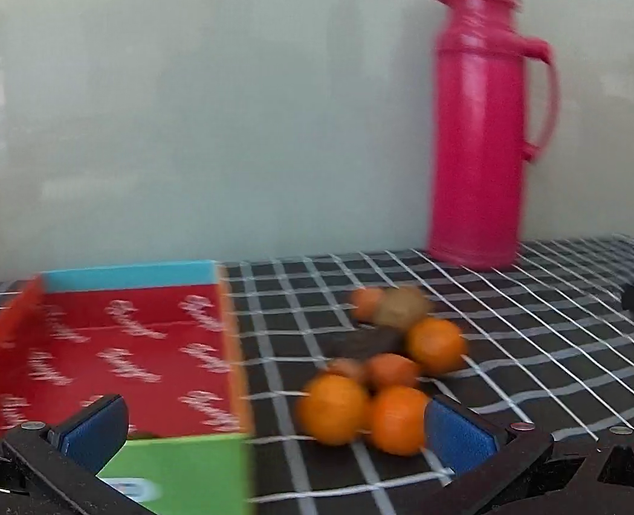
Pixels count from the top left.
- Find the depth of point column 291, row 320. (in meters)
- 0.417 meters
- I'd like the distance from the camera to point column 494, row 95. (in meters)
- 0.511 meters
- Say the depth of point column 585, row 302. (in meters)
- 0.462 meters
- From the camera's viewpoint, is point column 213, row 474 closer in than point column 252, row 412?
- yes
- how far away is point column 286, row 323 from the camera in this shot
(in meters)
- 0.409 meters
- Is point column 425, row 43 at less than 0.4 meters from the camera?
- no
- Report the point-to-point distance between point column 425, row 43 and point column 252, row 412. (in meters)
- 0.549 meters
